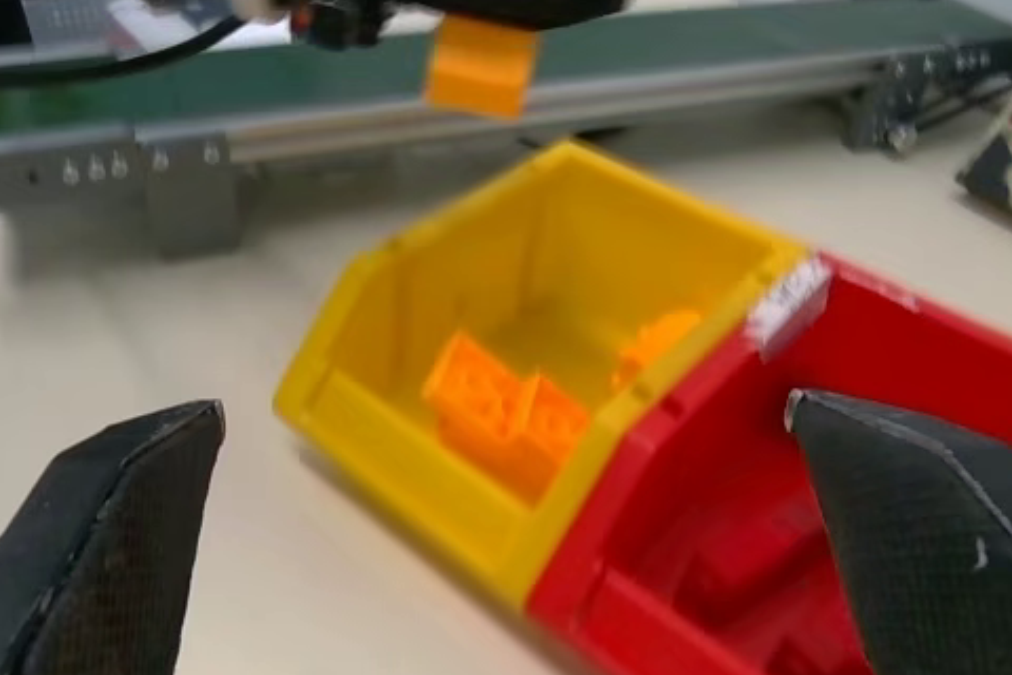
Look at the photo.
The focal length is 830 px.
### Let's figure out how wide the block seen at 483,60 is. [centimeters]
2.9

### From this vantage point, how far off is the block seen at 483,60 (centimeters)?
23.6

